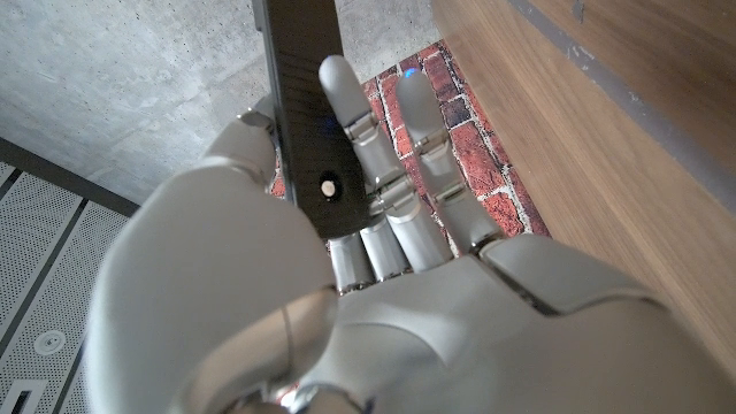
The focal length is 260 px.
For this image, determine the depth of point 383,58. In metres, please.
Approximately 0.859 m
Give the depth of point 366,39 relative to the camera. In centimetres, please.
Approximately 81.3 cm
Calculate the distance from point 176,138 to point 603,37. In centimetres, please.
Approximately 122.9 cm
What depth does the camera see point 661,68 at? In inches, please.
Approximately 6.6 in
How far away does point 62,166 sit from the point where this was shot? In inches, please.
Approximately 41.1 in
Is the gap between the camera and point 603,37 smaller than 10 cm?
Nope
